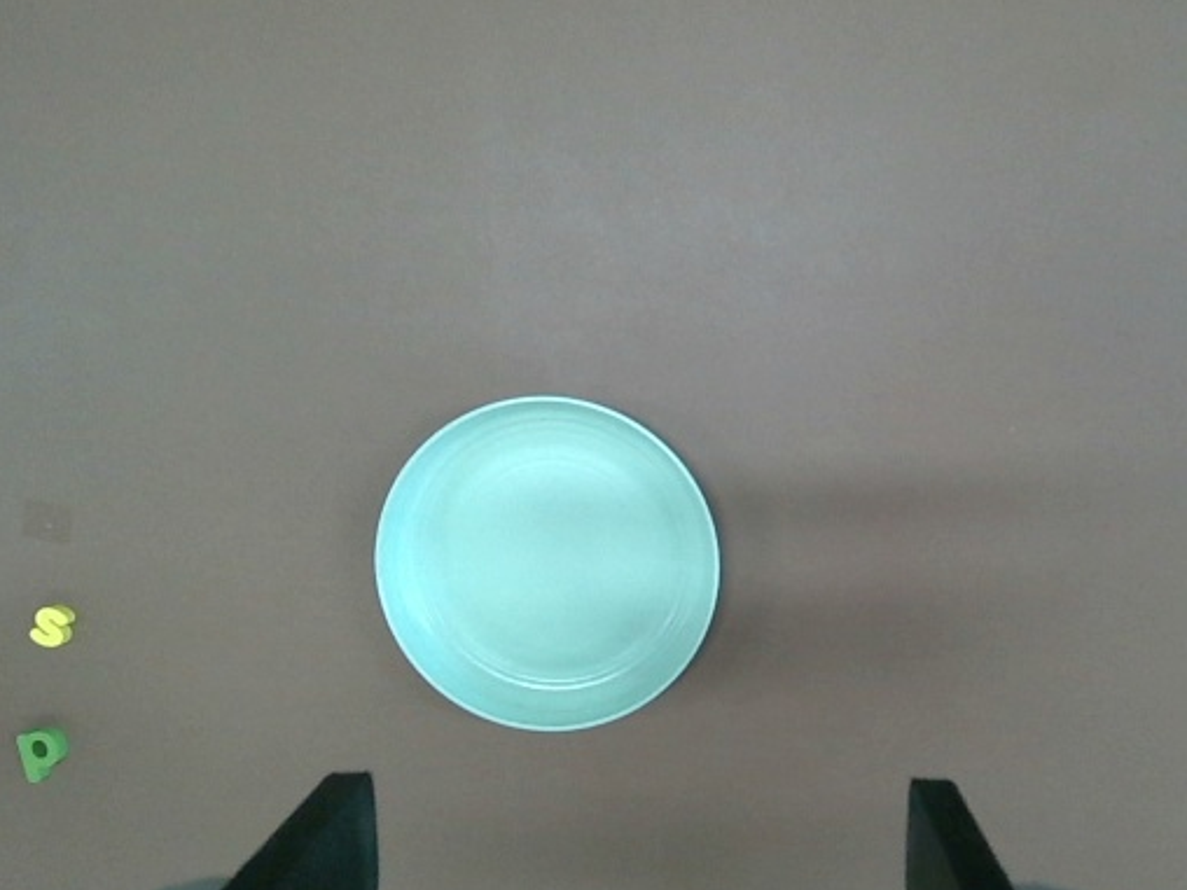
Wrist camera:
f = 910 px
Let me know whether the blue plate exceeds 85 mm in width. Yes.
